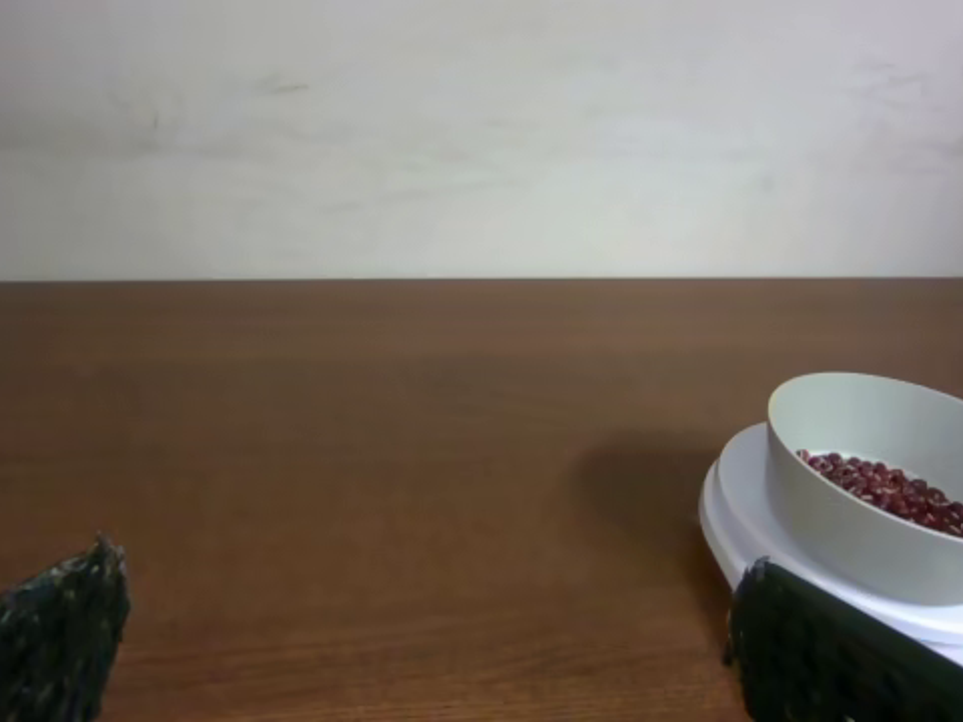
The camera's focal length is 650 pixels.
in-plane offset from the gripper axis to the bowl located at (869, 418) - right 9.0 in, down 4.2 in
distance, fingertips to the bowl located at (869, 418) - 13.3 in
